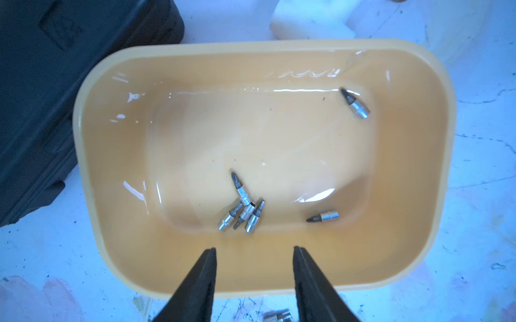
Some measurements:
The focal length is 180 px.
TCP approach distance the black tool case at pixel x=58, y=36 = 2.4 inches.
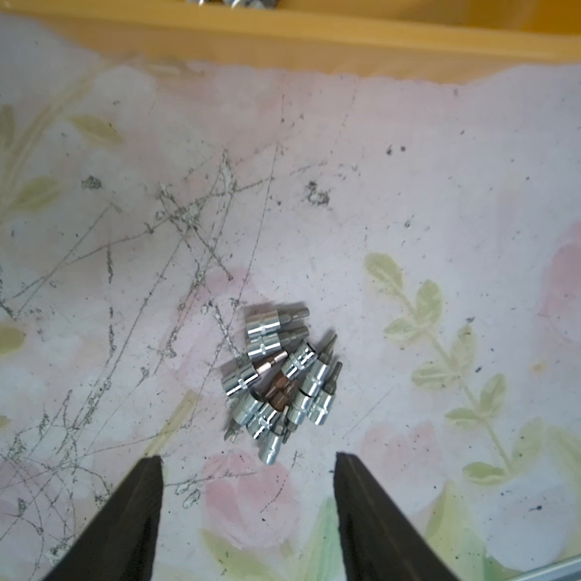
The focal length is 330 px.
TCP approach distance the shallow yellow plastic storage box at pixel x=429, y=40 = 1.8 inches.
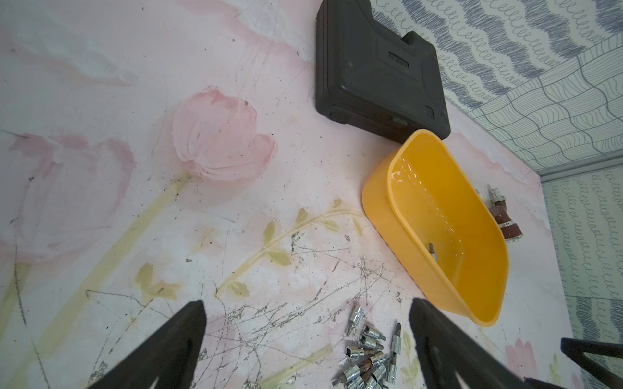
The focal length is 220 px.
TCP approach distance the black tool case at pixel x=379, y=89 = 10.2 inches.
